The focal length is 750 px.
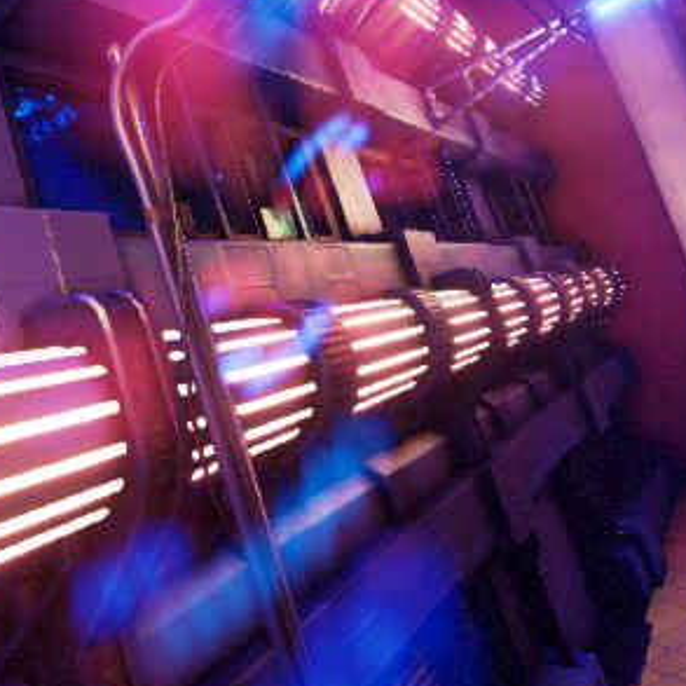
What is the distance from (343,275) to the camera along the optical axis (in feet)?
21.0

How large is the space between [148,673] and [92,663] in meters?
0.66

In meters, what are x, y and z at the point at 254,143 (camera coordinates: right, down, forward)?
(-0.81, -1.80, 6.46)

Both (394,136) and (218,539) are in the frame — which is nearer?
(218,539)

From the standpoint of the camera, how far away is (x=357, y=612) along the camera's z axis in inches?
200

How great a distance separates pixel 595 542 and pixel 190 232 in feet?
28.8

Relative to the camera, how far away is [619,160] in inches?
640

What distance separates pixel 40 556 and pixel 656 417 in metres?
15.7

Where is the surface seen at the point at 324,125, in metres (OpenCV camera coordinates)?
(-0.22, -2.38, 7.82)

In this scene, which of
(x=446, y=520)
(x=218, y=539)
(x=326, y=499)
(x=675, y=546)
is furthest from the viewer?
(x=675, y=546)

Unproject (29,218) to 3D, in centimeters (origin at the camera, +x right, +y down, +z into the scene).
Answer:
(-150, -60, 344)

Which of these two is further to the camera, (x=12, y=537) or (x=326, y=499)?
(x=326, y=499)

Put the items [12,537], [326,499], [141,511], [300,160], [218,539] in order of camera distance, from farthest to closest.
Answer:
1. [300,160]
2. [326,499]
3. [218,539]
4. [141,511]
5. [12,537]

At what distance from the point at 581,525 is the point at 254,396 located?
863 cm

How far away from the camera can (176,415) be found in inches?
127

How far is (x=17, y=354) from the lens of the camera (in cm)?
294

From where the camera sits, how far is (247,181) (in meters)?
6.51

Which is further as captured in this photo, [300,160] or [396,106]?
[396,106]

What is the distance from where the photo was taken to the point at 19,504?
2.62 m

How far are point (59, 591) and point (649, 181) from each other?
15.7 meters

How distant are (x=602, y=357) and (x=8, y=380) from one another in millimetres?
14499

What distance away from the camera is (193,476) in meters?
3.59

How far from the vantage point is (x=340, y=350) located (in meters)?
4.59
